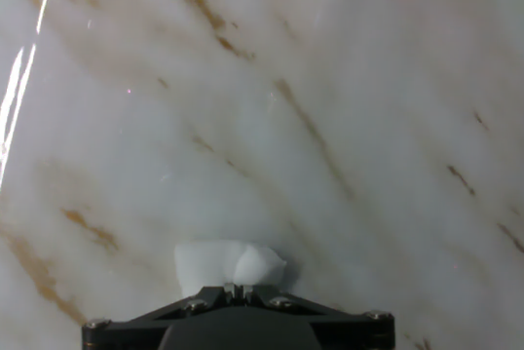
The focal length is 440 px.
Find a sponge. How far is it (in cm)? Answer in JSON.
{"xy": [216, 262], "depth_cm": 25.3}
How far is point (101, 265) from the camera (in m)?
0.278
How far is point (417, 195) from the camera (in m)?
0.264
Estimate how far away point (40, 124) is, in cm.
28.6
